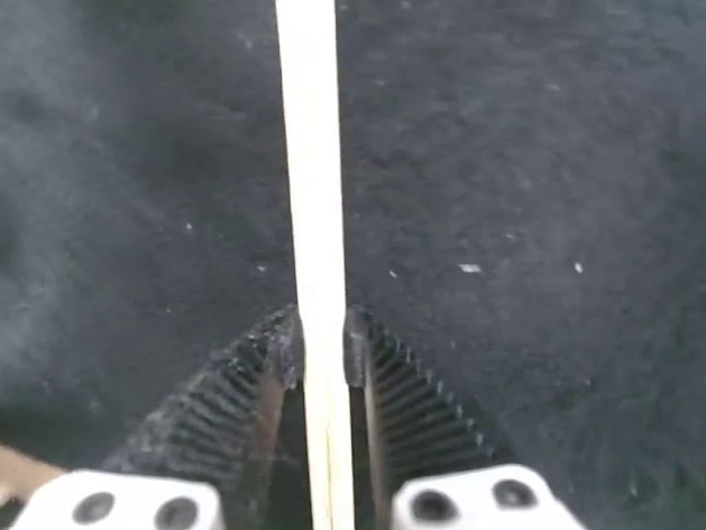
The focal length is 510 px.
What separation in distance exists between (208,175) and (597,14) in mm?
90

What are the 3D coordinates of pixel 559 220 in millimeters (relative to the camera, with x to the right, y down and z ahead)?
(47, -10, 116)

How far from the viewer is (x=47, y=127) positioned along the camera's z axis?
4.59 inches

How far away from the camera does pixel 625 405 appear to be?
12.7 cm

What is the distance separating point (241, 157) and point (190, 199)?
0.053ft

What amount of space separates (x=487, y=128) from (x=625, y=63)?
30 millimetres

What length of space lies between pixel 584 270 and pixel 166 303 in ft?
0.329

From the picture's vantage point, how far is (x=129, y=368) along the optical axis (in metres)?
0.132

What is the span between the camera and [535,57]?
0.351 ft

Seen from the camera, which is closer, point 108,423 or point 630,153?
point 630,153

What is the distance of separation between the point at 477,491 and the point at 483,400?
0.052 meters

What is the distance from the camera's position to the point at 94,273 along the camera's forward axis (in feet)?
0.413

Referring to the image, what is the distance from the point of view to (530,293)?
0.121 metres

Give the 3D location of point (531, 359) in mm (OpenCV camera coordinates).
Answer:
(43, 23, 125)

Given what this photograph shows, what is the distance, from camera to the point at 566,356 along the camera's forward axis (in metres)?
0.124

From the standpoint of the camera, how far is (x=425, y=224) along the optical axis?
0.118 m

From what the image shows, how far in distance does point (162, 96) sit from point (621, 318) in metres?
0.117

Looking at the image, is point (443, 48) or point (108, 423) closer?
point (443, 48)

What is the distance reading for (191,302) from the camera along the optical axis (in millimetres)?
126

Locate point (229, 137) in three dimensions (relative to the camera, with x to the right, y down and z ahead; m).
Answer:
(-0.028, -0.029, 0.115)
